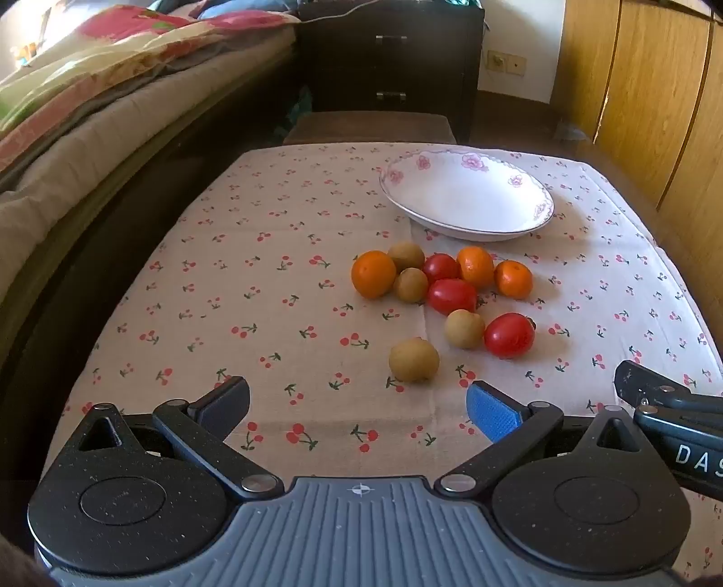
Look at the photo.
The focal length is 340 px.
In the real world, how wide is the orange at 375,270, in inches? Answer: Approximately 1.4 in.
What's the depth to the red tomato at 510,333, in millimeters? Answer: The depth is 205 mm.
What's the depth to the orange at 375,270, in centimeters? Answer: The depth is 24.4 cm.
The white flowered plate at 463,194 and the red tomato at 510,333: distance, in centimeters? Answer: About 21.1 cm, straight-line.
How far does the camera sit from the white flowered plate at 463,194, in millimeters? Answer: The camera is 358 mm from the white flowered plate at 463,194.
